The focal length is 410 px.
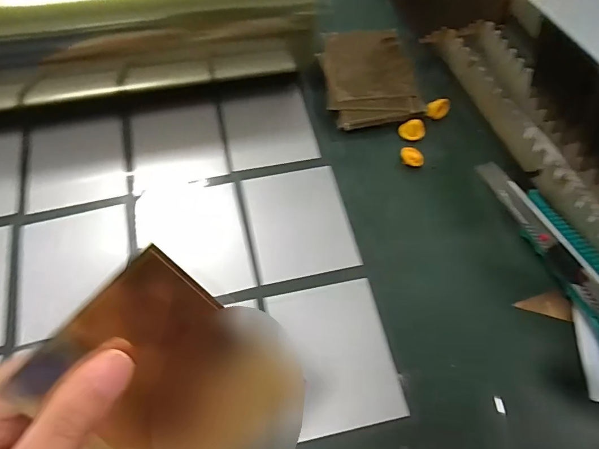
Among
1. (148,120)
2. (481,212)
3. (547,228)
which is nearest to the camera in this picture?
(547,228)

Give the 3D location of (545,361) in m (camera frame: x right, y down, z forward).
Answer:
(0.177, 0.099, 0.291)

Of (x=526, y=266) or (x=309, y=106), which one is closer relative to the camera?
(x=526, y=266)

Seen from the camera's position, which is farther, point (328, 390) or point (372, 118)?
point (372, 118)

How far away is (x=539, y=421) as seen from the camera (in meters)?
0.274

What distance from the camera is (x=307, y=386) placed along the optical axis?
0.282 meters

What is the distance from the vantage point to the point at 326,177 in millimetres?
360

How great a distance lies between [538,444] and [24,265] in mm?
385

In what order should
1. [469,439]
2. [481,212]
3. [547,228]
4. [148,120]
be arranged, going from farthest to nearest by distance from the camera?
[148,120], [481,212], [547,228], [469,439]

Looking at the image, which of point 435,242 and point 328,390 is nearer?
point 328,390

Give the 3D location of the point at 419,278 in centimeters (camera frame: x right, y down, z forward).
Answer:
(9.4, 4.3, 31.8)

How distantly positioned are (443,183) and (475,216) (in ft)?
0.132

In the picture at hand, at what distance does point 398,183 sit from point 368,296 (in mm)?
111

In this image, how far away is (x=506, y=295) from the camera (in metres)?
0.314

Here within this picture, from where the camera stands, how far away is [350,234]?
1.089 ft

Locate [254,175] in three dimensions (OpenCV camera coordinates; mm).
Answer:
(-40, -44, 365)

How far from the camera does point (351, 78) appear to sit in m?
0.401

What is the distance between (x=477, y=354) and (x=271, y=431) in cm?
15.5

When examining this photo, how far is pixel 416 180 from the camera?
36.2 cm

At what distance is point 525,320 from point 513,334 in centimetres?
1.6

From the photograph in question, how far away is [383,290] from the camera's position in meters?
0.310

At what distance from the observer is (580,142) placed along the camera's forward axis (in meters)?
0.324

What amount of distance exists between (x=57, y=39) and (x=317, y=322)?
34.3cm
